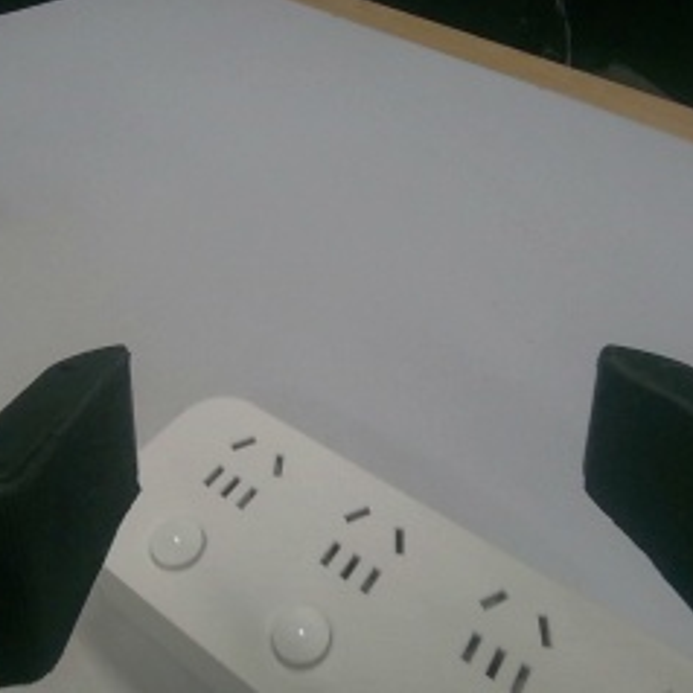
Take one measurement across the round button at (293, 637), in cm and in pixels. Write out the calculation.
Actual span ≈ 1.4 cm
Edge pixels: (272, 637), (330, 637)
Span in the image = 330 - 272 = 58 px
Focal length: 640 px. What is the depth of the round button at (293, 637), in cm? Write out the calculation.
Depth = focal length · actual span / span in the image = 640 · 1.4 / 58 = 15.4 cm
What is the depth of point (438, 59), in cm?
49.3
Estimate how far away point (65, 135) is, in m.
0.398
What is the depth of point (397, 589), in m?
0.166
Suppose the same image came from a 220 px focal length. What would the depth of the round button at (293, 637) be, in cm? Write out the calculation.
Depth = focal length · actual span / span in the image = 220 · 1.4 / 58 = 5.3 cm
